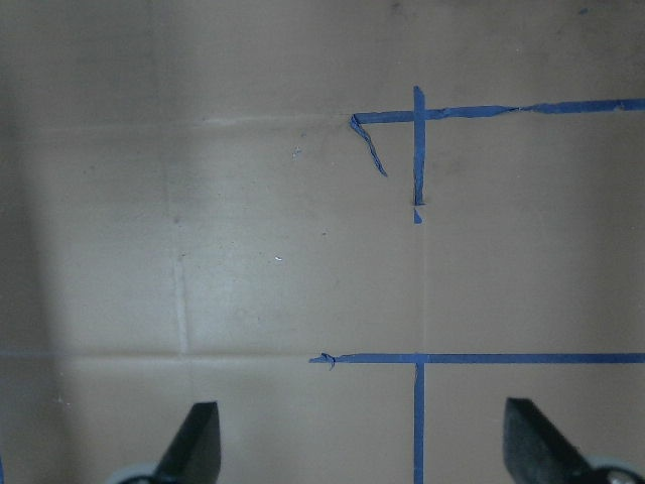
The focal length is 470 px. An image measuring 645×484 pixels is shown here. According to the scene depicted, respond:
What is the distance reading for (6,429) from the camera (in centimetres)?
54.1

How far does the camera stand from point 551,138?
43.3 cm

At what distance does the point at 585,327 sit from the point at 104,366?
1.653 feet

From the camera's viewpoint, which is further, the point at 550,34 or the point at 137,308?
the point at 137,308

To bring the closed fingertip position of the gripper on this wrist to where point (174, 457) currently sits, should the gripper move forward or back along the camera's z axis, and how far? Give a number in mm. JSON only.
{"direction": "back", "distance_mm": 47}

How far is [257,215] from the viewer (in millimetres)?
471

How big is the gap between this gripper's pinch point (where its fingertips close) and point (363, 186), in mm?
318

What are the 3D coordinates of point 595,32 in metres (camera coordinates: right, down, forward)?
(0.240, -0.186, 0.414)

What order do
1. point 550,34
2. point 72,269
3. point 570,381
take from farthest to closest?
point 72,269 > point 570,381 > point 550,34

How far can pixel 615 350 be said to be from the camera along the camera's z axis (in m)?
0.459

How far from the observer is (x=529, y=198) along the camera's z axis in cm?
44.3

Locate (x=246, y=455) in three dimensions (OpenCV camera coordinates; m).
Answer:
(-0.086, 0.236, 0.518)

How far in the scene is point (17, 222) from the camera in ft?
1.631

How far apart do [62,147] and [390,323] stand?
0.379 metres

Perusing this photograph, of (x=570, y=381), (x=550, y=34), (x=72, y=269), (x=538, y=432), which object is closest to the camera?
(x=538, y=432)

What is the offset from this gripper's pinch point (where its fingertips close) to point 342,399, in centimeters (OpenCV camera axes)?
(0.7, 10.9, 33.5)

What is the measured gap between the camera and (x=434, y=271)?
46.3cm

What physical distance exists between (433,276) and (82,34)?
16.54 inches

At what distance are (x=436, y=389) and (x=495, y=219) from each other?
0.184 m

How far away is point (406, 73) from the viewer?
1.428 feet

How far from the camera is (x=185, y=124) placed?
1.518 feet

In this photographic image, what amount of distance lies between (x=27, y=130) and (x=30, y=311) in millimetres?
194

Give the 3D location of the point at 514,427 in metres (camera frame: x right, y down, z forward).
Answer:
(0.056, 0.054, 0.138)

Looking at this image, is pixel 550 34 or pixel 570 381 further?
pixel 570 381

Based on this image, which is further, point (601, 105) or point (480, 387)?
point (480, 387)

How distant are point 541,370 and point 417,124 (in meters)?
0.274

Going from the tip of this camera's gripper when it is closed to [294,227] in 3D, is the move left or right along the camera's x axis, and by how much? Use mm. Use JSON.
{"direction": "left", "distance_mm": 42}
